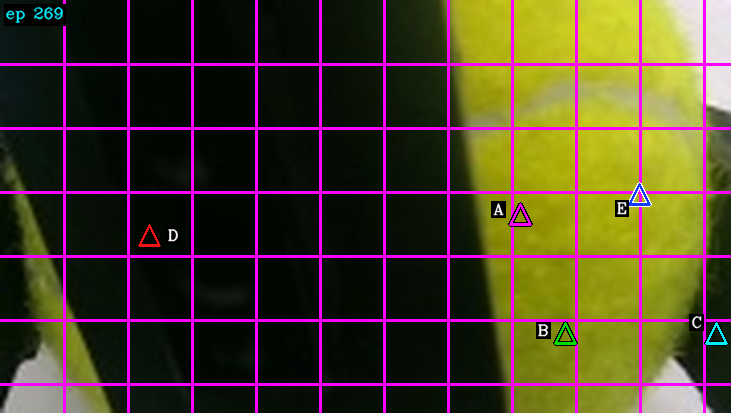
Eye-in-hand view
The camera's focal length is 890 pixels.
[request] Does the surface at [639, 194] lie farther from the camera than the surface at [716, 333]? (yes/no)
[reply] no
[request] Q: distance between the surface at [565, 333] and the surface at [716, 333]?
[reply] 3.1 cm
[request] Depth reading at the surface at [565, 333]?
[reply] 5.9 cm
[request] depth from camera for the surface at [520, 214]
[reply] 5.5 cm
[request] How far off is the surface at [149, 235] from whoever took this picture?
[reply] 5.0 cm
